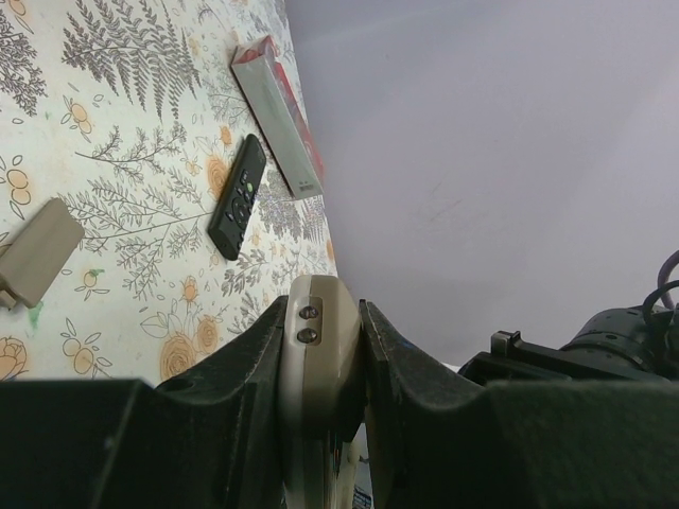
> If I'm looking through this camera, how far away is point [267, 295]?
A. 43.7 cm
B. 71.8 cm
A. 43.7 cm
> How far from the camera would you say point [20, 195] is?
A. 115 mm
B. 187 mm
B. 187 mm
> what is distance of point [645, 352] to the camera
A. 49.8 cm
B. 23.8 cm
B. 23.8 cm
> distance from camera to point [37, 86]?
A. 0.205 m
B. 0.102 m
A. 0.205 m
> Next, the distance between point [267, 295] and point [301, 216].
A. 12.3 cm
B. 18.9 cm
B. 18.9 cm
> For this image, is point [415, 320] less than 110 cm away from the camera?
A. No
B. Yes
B. Yes
